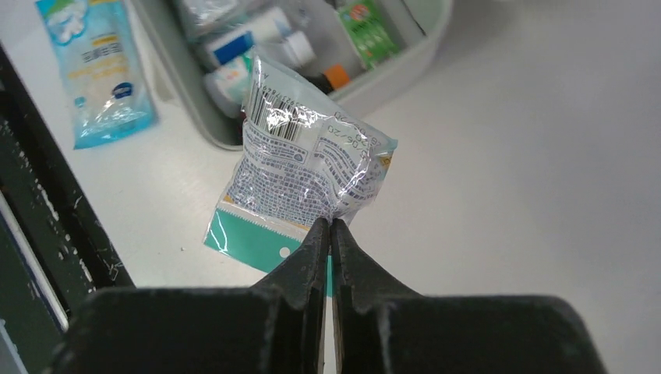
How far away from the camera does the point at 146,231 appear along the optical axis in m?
0.361

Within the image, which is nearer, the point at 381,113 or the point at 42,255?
the point at 381,113

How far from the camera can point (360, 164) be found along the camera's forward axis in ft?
0.410

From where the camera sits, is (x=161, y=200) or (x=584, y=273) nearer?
(x=584, y=273)

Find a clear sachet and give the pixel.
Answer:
[312, 160]

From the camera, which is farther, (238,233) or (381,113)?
(381,113)

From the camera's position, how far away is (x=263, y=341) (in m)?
0.031

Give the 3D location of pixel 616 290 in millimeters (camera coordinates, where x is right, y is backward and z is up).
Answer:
(256, -300, -93)

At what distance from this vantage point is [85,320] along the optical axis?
33 millimetres

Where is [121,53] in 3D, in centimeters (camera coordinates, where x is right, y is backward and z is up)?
(-22.8, -35.7, 14.4)

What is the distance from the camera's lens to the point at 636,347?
0.973ft

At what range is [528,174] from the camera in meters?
0.311

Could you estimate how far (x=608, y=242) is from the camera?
11.86 inches

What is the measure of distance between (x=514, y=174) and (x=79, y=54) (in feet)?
1.529

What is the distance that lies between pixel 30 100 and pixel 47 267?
195mm

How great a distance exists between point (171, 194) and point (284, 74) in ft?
0.946

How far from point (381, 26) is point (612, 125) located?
0.751ft

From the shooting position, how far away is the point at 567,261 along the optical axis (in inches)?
12.02
